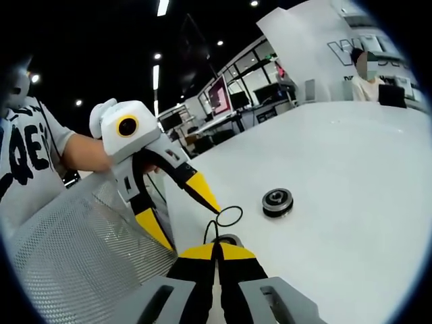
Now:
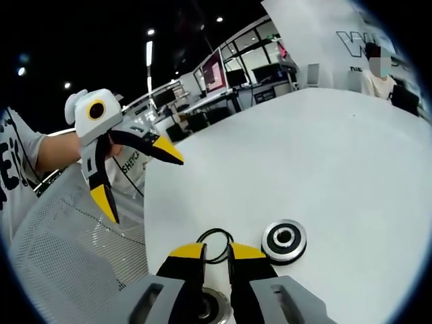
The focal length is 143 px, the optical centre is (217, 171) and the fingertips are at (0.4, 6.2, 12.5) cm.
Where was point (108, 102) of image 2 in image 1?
[142, 118]
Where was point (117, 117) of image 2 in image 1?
[153, 133]
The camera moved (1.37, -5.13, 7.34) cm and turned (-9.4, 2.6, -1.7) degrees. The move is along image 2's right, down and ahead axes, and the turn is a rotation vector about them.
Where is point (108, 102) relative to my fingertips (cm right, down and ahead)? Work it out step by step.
Match in image 1: (142, 118)
Lens distortion: too large to triangulate
Depth by eye ≈ 13.6 cm
Right of the camera ≈ -14.9 cm
Down from the camera ≈ -9.4 cm
From the fingertips = (right, down, depth) − fingertips = (-14.9, -9.4, 13.6) − (0.4, 6.2, 12.5) = (-15.3, -15.6, 1.1) cm
Would closing now pinch that exact spot? no
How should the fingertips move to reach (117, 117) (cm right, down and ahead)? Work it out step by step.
Match in image 1: (153, 133)
Lens distortion: too large to triangulate
Depth by eye ≈ 16.3 cm
Right of the camera ≈ -14.8 cm
Down from the camera ≈ -8.1 cm
From the fingertips = (right, down, depth) − fingertips = (-14.8, -8.1, 16.3) − (0.4, 6.2, 12.5) = (-15.2, -14.3, 3.8) cm
Would closing now pinch that exact spot? no
